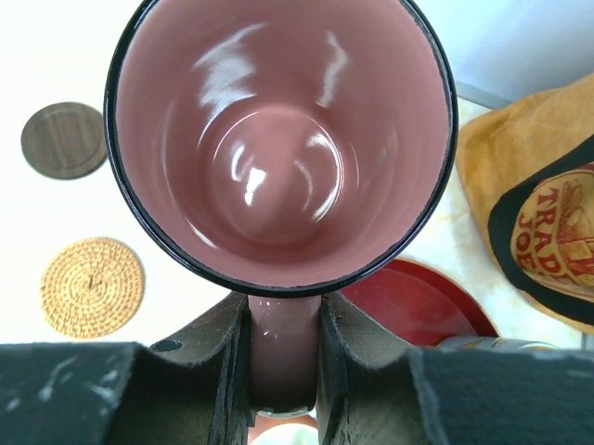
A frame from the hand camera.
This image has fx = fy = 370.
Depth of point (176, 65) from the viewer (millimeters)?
roughly 103 millimeters
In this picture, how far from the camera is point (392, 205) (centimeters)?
roughly 10.9 centimeters
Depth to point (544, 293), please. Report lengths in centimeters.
roughly 34.9 centimeters
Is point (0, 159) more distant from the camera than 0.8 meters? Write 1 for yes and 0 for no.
0
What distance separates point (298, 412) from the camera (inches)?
roughly 4.6 inches
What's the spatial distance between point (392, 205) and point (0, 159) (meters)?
roughly 0.436 meters
